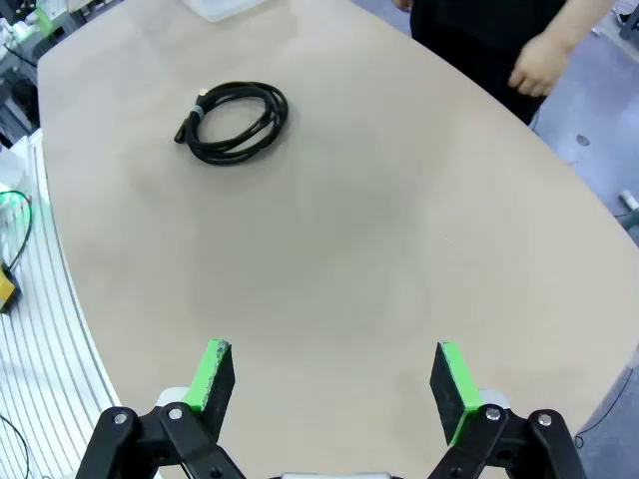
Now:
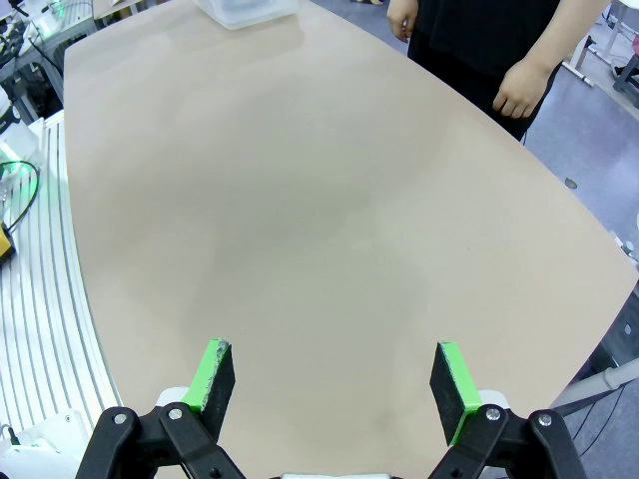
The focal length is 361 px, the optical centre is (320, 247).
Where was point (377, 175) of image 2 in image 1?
[396, 203]
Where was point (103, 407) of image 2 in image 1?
hidden
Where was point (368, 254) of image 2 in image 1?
[392, 305]
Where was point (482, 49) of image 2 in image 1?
[496, 22]
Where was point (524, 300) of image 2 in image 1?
[552, 339]
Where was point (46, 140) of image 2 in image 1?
[32, 161]
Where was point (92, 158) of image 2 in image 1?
[79, 199]
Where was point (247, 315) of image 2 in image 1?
[270, 383]
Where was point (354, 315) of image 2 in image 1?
[381, 375]
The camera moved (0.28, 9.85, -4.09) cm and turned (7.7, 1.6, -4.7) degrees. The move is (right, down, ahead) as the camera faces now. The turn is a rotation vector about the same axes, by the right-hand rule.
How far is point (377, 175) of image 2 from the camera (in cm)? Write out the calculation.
Same point in image 1: (396, 203)
Lens distortion: small
Corrected for the turn = (396, 203) rotated by (-7.7, -1.6, 4.7) degrees = (386, 258)
Shift in y = 258 - 175 = 83 px
Pixels from centre = 258 - 247 = 11 px
Depth = (focal length * move down - pixels from centre * move ahead) / shift = (361 * 9.85 - 11 * (-4.09)) / 83 = (3555.85 - (-44.99)) / 83 = 3600.84 / 83 = 43.4 cm
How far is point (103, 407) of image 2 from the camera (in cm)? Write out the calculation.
Same point in image 1: hidden, so can't triangulate
Depth: about 41.5 cm
